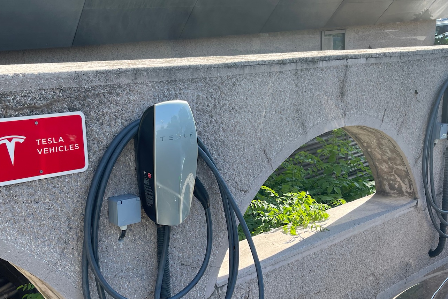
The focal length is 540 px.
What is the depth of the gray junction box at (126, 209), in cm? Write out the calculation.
Endpoints: (124, 194), (124, 229)
True span ≈ 15.0 cm
Span in pixels = 229 - 194 = 35 px
Distance from the camera = focal length · true span / span in pixels = 540 · 15.0 / 35 = 231.4 cm
